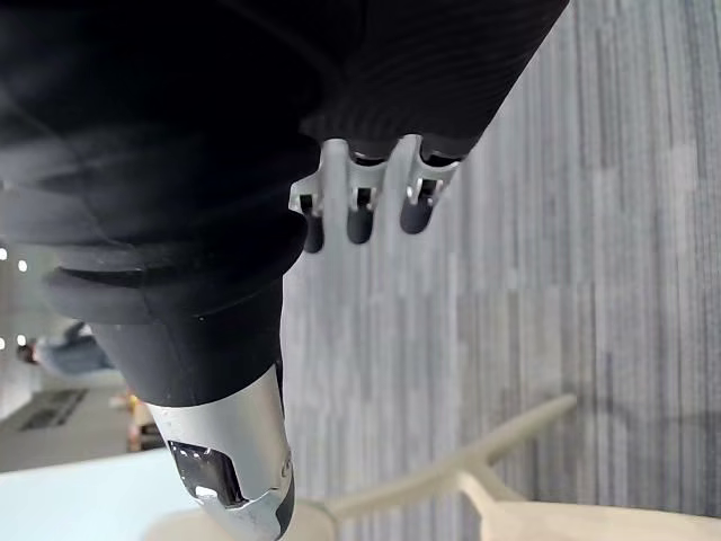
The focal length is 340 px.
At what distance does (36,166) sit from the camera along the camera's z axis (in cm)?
3.9

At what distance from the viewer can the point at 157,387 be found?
0.069 m

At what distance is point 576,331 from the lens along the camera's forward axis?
0.658m

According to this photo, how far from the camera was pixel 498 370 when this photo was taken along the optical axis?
80.8cm

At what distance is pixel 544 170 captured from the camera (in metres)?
0.708

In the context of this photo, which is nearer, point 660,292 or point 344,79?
point 344,79

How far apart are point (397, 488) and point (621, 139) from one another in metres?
0.672

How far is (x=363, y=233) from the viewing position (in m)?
0.207

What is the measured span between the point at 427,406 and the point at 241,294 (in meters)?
1.063

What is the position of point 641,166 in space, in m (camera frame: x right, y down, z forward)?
(0.486, -0.199, 0.567)

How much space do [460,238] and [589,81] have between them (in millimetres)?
409

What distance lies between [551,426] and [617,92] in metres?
0.638

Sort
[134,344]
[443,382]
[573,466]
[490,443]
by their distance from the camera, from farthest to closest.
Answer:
[443,382], [573,466], [490,443], [134,344]

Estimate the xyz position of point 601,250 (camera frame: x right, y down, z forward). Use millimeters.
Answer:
(454, -62, 620)

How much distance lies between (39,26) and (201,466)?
3.25 inches

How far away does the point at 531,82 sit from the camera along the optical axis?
2.404ft

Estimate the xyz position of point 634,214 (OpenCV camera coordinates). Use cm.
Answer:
(48.1, -11.9, 57.7)

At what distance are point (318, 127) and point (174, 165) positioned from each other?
1.75 inches

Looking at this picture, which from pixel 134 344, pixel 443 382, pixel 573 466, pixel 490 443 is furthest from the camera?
pixel 443 382

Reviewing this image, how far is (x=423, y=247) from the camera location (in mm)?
1043

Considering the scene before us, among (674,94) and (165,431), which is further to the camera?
(674,94)

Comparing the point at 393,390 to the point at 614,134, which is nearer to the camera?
the point at 614,134

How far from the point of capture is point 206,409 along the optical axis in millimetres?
75
